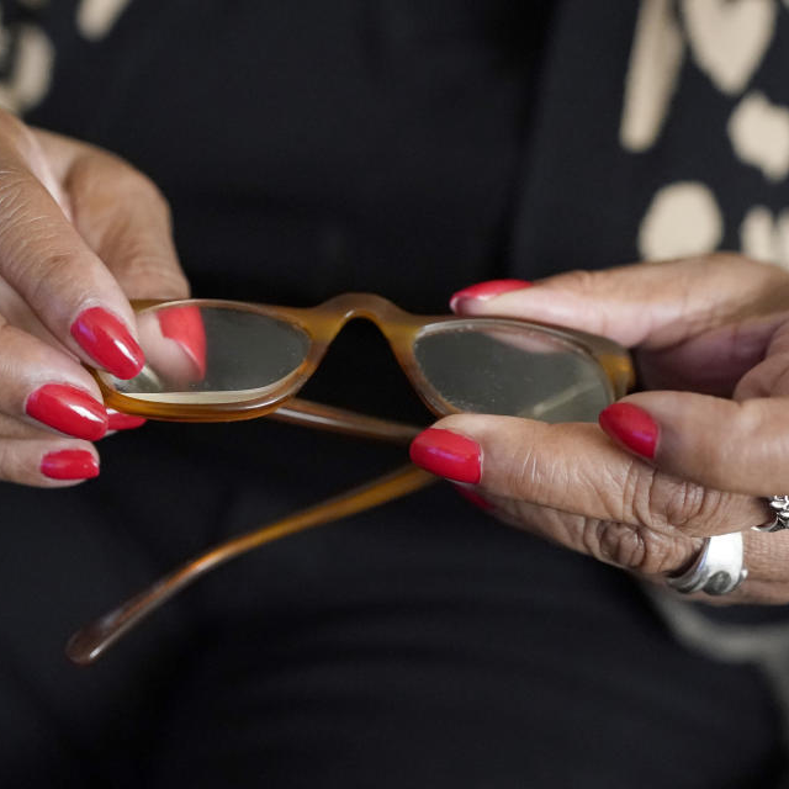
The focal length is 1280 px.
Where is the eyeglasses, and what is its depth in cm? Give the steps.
Location: (282, 363)
Edges: (115, 407), (623, 348)
Size in pixels = √((623 − 115)² + (407 − 348)²) = 511 px
Actual size ≈ 13.3 cm
Distance = focal length × actual size / size in pixels = 1280 × 13.3 / 511 = 33.3 cm
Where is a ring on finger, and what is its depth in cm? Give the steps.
Location: (714, 567)
Edges: (681, 592), (744, 544)
Size in pixels = √((744 − 681)² + (592 − 544)²) = 79 px
Actual size ≈ 1.9 cm
Distance = focal length × actual size / size in pixels = 1280 × 1.9 / 79 = 30.8 cm
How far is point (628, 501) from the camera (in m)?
0.291
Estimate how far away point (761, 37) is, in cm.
38.6
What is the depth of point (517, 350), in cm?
33.9
